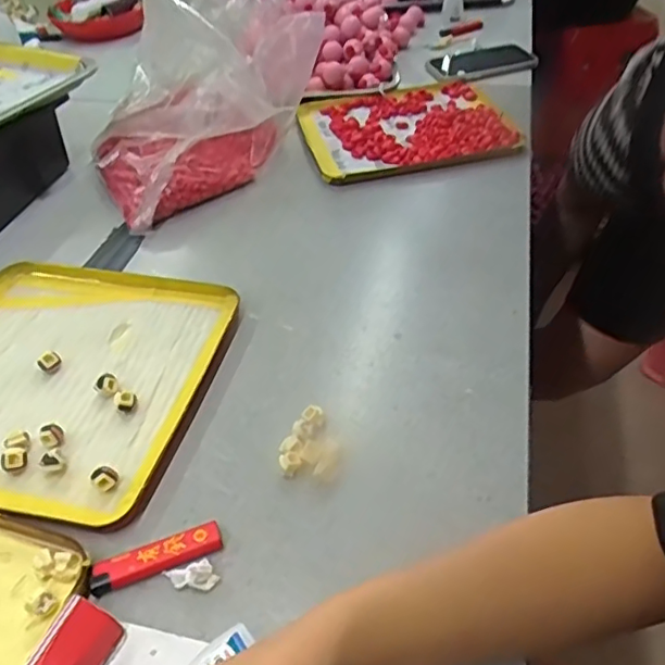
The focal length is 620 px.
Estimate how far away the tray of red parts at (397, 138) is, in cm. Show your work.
Endpoints: (307, 146), (504, 114)
Real size ≈ 25.4 cm
Size in the image = sqrt((504 - 307)^2 + (146 - 114)^2) = 200 px
Depth = focal length * real size / size in the image = 620 * 25.4 / 200 = 78.7 cm
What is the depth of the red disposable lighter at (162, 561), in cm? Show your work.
Endpoints: (88, 583), (221, 533)
Real size ≈ 8.7 cm
Size in the image = sqrt((221 - 88)^2 + (583 - 533)^2) = 142 px
Depth = focal length * real size / size in the image = 620 * 8.7 / 142 = 38.0 cm
